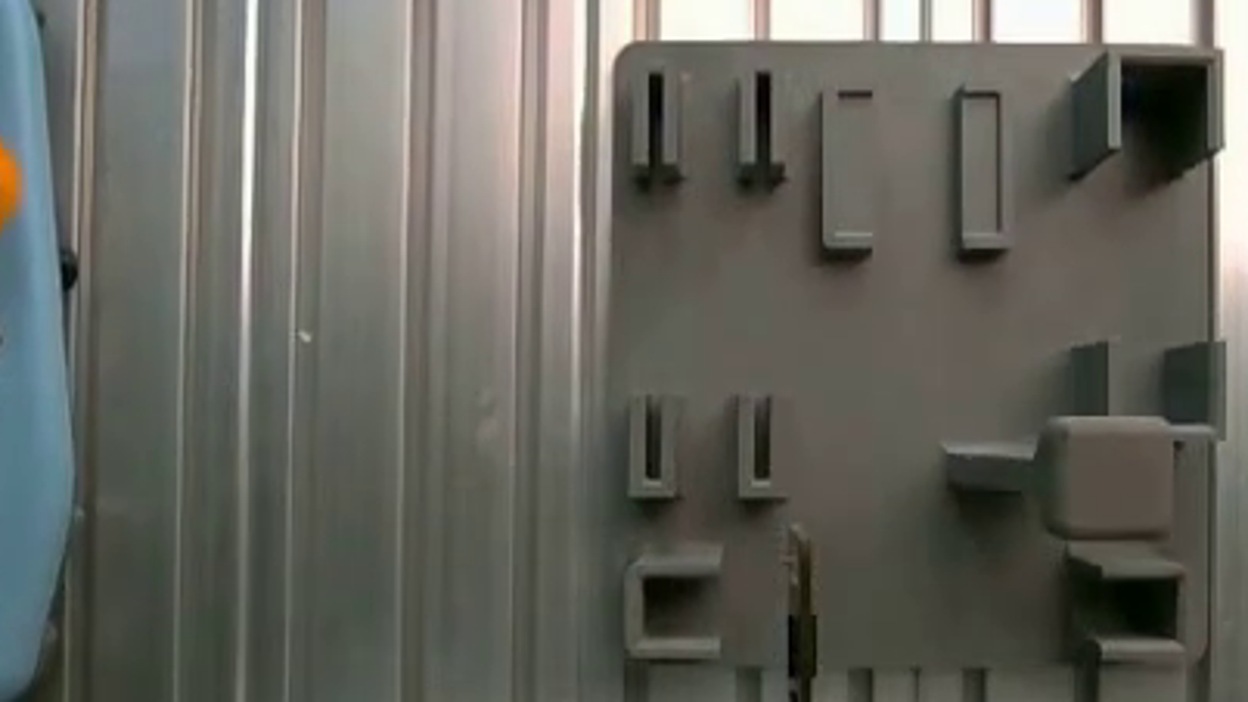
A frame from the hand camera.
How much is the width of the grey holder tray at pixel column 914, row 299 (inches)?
The grey holder tray at pixel column 914, row 299: about 8.0 in.
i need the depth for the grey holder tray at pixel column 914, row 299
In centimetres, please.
The grey holder tray at pixel column 914, row 299 sits about 42.7 cm away.
